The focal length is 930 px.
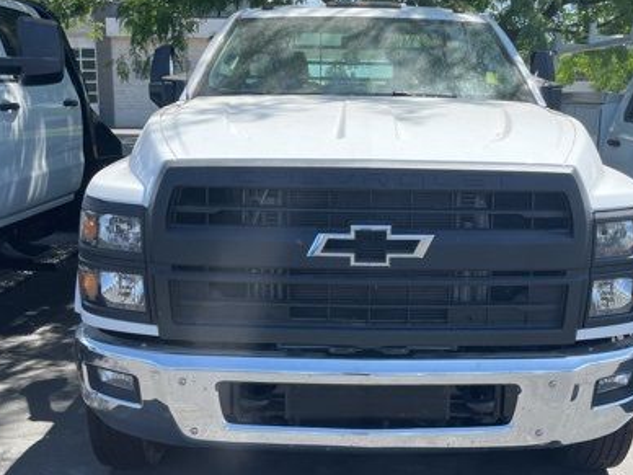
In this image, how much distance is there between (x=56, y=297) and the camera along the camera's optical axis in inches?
294

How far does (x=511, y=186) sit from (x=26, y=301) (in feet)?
16.6

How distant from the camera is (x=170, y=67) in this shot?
18.3 feet

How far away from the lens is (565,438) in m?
3.32

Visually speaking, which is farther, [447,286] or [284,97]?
[284,97]

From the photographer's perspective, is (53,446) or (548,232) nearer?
(548,232)

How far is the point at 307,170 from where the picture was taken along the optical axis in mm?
3251

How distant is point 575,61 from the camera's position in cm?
1339

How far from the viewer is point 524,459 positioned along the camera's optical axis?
4271 millimetres

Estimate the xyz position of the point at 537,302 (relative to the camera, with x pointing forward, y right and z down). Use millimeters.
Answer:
(3286, 788, 233)

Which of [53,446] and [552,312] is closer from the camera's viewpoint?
[552,312]

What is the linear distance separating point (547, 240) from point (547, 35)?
6045 millimetres

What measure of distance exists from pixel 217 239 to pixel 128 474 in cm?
147

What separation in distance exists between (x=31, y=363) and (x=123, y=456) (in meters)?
2.09

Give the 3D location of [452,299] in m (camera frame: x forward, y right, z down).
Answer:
(3.28, 0.48, 0.22)

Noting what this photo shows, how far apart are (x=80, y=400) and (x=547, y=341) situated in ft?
9.43

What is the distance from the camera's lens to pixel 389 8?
5417mm

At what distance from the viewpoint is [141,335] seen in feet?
11.1

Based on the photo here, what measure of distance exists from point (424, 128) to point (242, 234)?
0.95m

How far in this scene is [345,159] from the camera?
328 centimetres

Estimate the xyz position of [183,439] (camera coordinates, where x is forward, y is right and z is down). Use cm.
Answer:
(334, -47, 72)
